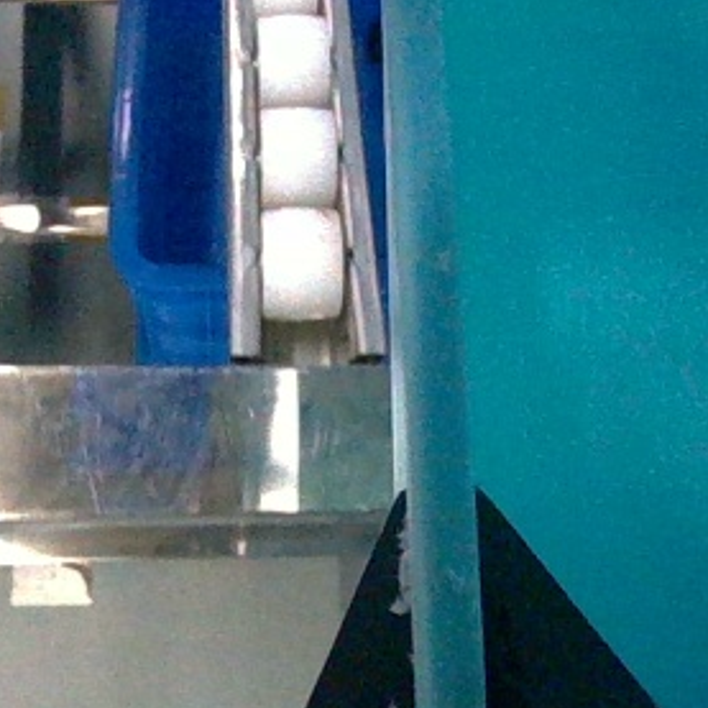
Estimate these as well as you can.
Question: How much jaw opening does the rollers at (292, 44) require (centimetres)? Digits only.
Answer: 2.2

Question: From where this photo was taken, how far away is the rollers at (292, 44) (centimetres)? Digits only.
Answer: 33.3

